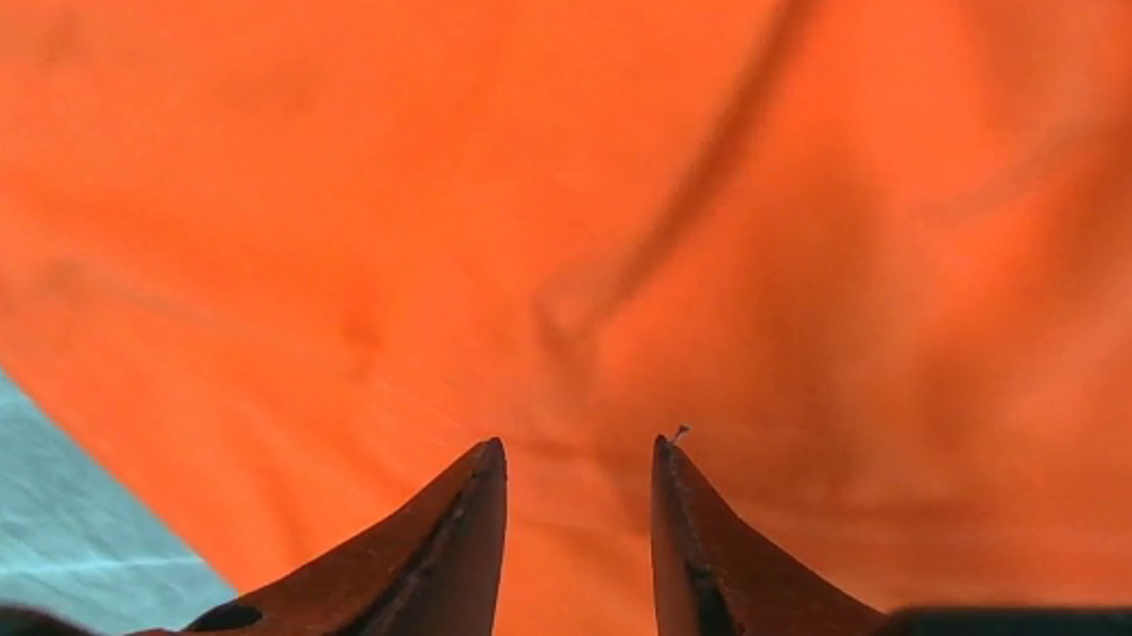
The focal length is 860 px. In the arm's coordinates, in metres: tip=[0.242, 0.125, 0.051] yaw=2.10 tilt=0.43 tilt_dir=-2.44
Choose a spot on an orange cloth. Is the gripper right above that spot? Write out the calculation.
Orange cloth: at (328, 162)
Going straight down, the gripper lands at: (598, 356)
Error right in the image ~ -0.055 m
Error up in the image ~ 0.041 m
Image right, in the arm's axes = (cos(yaw), sin(yaw)) = (cos(2.10), sin(2.10)) = (-0.505, 0.863)
Image up, in the arm's axes = (-sin(yaw), cos(yaw)) = (-0.863, -0.505)
Move = error right * image right + error up * image up = -0.055 * (-0.505, 0.863) + 0.041 * (-0.863, -0.505) = (-0.008, -0.068) m
Goal = tip + move = (0.242, 0.125) + (-0.008, -0.068) = (0.234, 0.057) m
Length of the move = sqrt((-0.008)**2 + (-0.068)**2) = 0.068 m
Lined up (within 0.02 m)? 0.068 >= 0.02, so no
